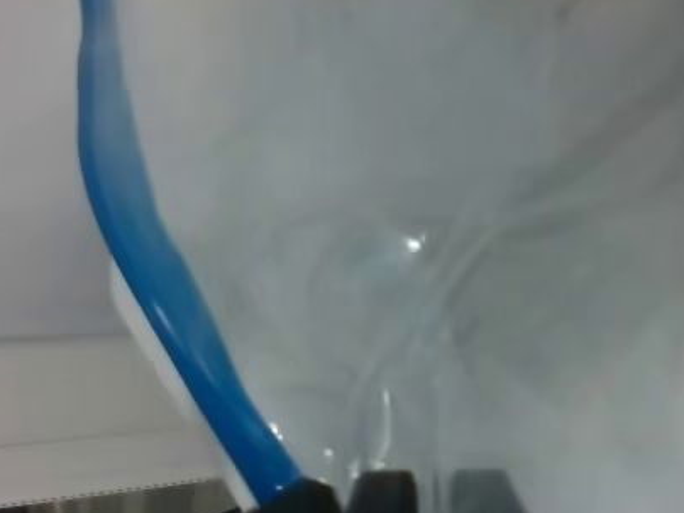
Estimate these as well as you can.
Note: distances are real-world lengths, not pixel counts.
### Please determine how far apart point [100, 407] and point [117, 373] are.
about 38 millimeters

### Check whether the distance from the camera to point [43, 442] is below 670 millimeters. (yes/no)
no

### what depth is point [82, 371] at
about 951 millimeters

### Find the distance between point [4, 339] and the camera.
about 901 millimeters

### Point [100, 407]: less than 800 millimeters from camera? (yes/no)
no

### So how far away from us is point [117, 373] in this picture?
about 966 millimeters

